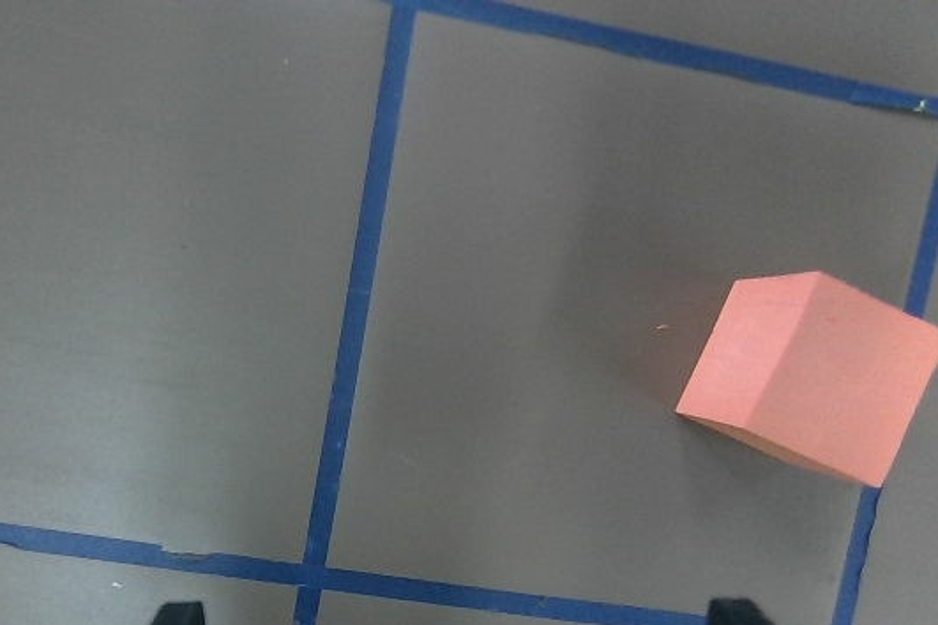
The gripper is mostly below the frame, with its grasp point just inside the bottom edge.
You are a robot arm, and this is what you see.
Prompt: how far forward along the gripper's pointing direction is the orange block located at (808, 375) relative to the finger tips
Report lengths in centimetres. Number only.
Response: 14.9

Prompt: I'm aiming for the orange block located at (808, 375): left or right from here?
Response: right

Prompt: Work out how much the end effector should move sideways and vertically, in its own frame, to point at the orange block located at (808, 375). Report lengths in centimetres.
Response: 13.4 to the right, then 2.6 up

